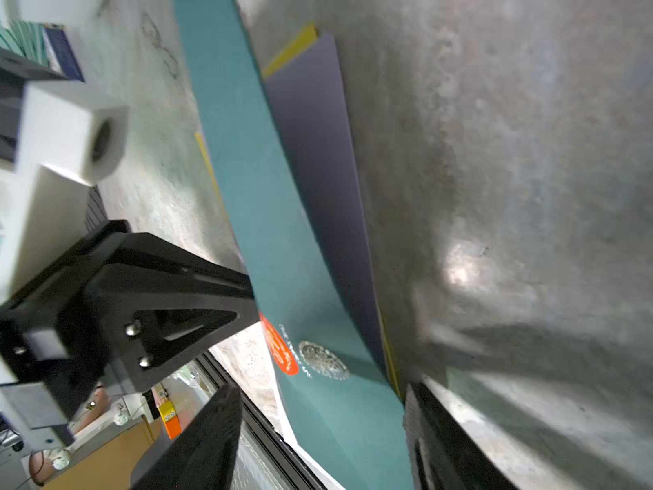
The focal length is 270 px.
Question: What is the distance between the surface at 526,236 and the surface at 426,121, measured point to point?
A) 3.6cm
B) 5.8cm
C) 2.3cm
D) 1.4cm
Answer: A

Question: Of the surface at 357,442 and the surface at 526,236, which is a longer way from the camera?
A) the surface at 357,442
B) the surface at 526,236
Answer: A

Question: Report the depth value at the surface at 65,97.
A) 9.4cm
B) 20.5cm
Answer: A

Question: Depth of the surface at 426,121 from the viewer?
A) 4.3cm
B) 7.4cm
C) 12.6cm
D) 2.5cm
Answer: B

